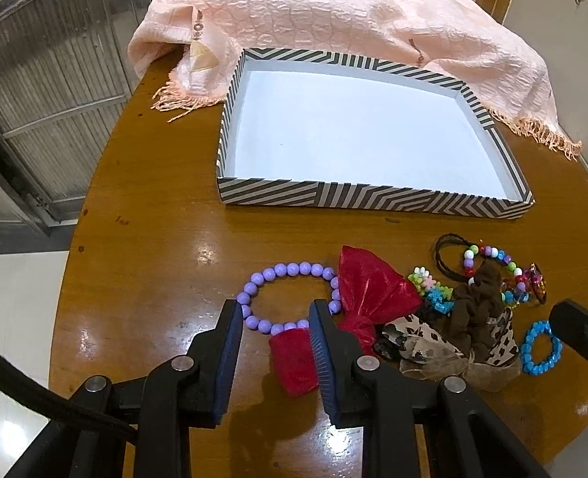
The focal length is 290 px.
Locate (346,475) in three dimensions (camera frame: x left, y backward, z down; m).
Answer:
(-0.039, -0.148, 0.163)

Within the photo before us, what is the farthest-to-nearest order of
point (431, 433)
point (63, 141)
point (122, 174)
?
point (63, 141), point (122, 174), point (431, 433)

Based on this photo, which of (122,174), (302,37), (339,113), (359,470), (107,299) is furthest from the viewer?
(302,37)

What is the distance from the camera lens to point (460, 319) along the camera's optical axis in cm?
18.0

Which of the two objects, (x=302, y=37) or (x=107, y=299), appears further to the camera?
(x=302, y=37)

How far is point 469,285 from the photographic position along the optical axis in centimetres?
19.3

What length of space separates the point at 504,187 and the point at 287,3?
1.190ft

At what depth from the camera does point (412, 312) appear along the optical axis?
0.560 ft

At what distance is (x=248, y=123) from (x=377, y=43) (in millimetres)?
250

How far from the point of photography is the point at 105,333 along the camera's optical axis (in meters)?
0.182

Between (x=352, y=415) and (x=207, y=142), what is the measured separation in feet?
0.925

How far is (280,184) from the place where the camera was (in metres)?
0.215

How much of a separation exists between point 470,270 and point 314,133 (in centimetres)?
20.6

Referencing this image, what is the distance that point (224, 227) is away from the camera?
0.769 feet

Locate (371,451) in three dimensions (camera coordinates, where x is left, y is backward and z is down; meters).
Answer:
(-0.018, -0.050, 0.046)

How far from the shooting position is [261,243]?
0.754 ft

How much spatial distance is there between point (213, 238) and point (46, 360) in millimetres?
1199

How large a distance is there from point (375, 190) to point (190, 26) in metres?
0.307

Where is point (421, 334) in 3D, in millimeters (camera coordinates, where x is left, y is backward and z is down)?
(-81, -164, 60)

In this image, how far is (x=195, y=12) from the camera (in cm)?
26.3

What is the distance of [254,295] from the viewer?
0.209 metres

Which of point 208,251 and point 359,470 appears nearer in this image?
point 359,470

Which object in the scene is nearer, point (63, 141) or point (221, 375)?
point (221, 375)
